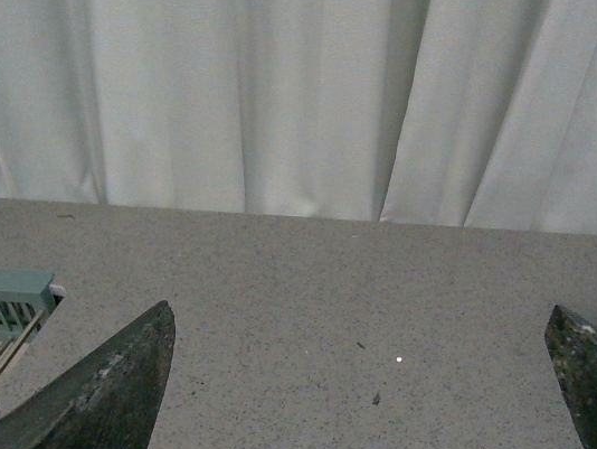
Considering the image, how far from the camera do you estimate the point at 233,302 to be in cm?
50.1

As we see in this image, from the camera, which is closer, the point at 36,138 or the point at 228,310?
the point at 228,310

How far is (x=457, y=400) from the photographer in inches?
15.82

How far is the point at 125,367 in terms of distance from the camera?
0.254 ft

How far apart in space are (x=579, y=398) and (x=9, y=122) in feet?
2.288

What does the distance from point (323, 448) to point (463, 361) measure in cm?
17.3

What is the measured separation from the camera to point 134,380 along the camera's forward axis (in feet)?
0.265

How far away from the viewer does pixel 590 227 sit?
0.645 m

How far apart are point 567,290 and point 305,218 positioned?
0.357 metres

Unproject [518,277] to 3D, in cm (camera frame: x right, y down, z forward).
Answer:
(28.3, 6.8, 55.9)

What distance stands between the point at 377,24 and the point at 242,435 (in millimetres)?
449

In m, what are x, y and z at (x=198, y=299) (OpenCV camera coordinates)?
(-0.112, 0.084, 0.503)

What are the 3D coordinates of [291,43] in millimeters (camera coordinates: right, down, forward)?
(-8, -215, 535)

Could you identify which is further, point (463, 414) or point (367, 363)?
point (367, 363)

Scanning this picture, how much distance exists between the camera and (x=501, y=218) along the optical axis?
24.99 inches

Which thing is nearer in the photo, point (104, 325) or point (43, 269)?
point (104, 325)

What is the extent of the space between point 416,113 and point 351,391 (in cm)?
34.4

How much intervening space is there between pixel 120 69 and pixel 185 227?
214mm

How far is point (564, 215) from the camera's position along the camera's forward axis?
25.13 inches

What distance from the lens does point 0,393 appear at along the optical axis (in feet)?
1.308

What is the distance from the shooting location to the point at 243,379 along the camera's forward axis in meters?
0.415

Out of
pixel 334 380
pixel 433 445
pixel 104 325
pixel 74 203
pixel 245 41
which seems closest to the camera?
pixel 433 445

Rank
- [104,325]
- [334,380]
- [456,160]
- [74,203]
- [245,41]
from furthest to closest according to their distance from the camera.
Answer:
[74,203]
[456,160]
[245,41]
[104,325]
[334,380]
